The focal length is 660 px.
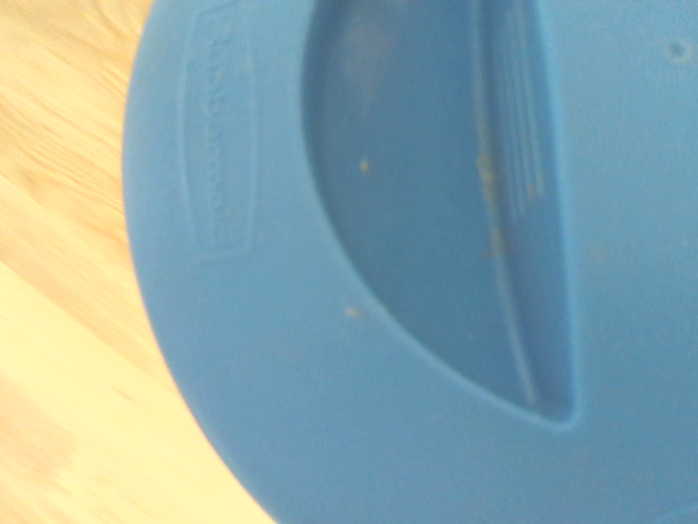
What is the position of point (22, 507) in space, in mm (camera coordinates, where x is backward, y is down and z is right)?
(-453, 171, -223)

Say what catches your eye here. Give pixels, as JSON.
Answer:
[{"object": "blue lid", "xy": [437, 274]}]

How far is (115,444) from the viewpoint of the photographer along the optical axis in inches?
18.14

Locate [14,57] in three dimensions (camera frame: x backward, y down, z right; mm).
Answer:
(-529, -157, -266)

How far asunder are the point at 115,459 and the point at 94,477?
0.71 inches

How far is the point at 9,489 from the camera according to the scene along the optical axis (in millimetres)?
456

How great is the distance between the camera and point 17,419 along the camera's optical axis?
1.526 ft

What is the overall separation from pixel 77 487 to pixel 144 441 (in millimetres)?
53

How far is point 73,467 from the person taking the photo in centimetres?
45.8

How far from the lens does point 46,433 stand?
0.463m

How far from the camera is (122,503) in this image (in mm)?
452

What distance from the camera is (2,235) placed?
19.38 inches

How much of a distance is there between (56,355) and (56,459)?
71 mm

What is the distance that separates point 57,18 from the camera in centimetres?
53.7

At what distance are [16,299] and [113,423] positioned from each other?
115 millimetres
